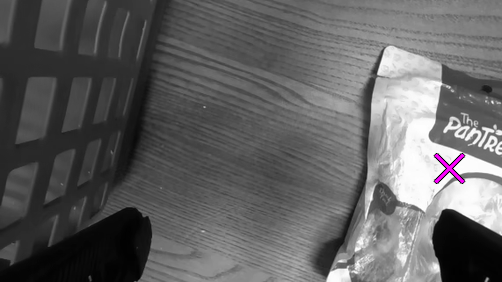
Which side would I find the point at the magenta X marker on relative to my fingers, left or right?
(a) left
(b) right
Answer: b
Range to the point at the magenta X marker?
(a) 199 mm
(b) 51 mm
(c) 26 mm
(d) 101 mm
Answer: a
